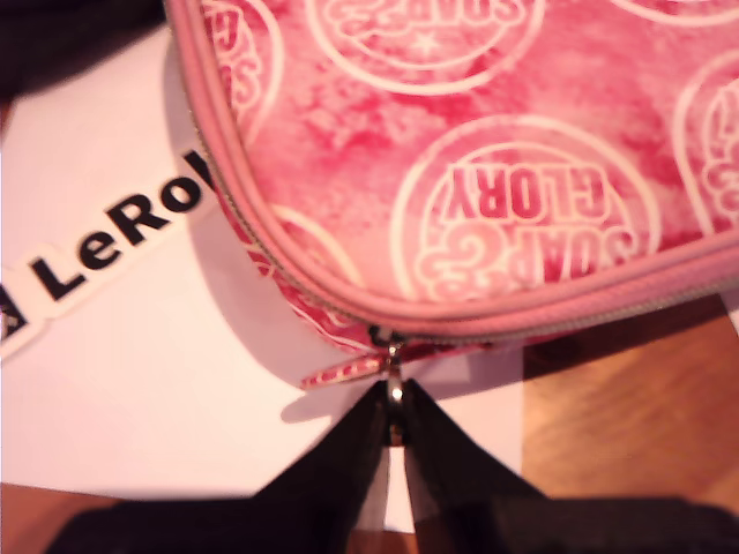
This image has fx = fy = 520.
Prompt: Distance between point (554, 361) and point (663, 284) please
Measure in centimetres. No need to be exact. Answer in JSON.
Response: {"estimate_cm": 8}

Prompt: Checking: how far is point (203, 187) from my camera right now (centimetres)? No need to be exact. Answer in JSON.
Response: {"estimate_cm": 20}

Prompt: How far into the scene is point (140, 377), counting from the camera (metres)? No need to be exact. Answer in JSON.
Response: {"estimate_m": 0.18}

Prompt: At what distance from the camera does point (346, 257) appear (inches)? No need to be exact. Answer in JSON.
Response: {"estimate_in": 5}

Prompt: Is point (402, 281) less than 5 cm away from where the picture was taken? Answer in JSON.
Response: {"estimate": false}

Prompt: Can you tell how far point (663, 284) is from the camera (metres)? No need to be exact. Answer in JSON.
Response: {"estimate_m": 0.11}

